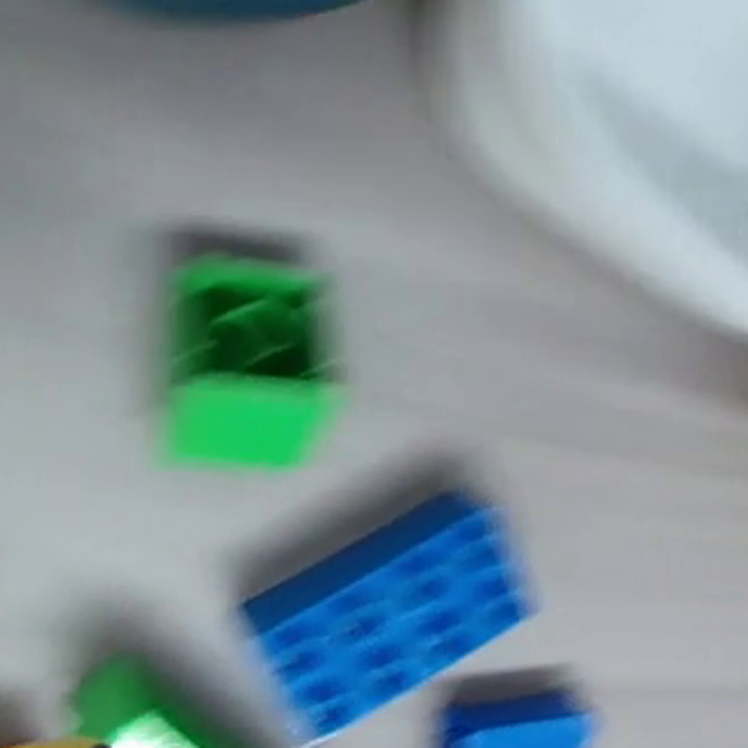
**Question:** Splitting the photo down the middle, which half would be wrong to throw away if the green brick at pixel (243, 355) is needed, left or right?
A) left
B) right
**Answer:** A

**Question:** To push the green brick at pixel (243, 355) closer to the long blue brick at pixel (387, 611), which way in the camera image should the gripper shove it, left or right?
A) right
B) left
**Answer:** A

**Question:** If pixels are streamed from the bottom row upward, does the long blue brick at pixel (387, 611) arrive after the green brick at pixel (243, 355)?
A) no
B) yes
**Answer:** A

